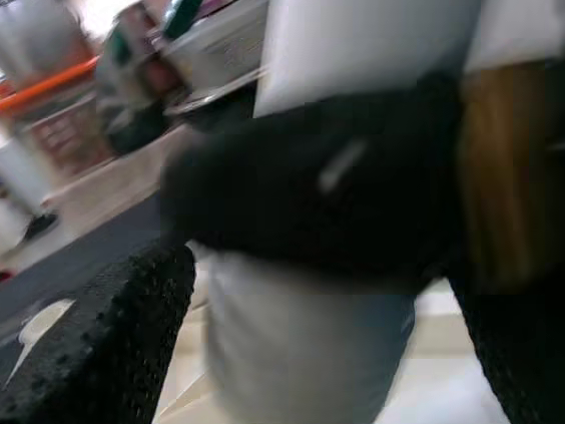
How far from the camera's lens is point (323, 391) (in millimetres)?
88

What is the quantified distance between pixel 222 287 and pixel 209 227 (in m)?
0.022

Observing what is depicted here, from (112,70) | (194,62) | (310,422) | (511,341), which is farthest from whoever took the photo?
(112,70)

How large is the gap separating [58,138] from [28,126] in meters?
0.070

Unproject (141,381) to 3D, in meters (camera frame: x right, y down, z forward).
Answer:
(-0.024, 0.029, 0.070)

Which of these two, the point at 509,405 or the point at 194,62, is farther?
the point at 194,62

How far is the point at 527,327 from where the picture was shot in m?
0.064

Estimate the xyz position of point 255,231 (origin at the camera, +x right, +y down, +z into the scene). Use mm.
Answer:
(-4, 3, 63)

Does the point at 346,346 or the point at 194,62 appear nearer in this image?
the point at 346,346

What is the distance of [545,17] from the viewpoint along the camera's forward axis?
0.208ft

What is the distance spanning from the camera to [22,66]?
1034mm

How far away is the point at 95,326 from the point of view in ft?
0.205

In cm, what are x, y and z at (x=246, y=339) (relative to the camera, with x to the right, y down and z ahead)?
(-0.8, 2.7, 8.7)

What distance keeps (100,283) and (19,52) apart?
120.3 centimetres

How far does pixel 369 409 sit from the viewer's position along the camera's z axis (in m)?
0.094

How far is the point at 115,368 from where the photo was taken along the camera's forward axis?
0.207 ft

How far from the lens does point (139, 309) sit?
7.1 cm

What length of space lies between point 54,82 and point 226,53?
1.543 feet

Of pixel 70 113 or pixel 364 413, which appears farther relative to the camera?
pixel 70 113

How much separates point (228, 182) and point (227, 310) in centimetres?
3.5

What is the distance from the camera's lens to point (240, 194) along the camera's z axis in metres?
0.062

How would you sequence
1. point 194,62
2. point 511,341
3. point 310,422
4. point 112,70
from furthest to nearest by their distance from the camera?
point 112,70, point 194,62, point 310,422, point 511,341

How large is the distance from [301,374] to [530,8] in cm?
7.9
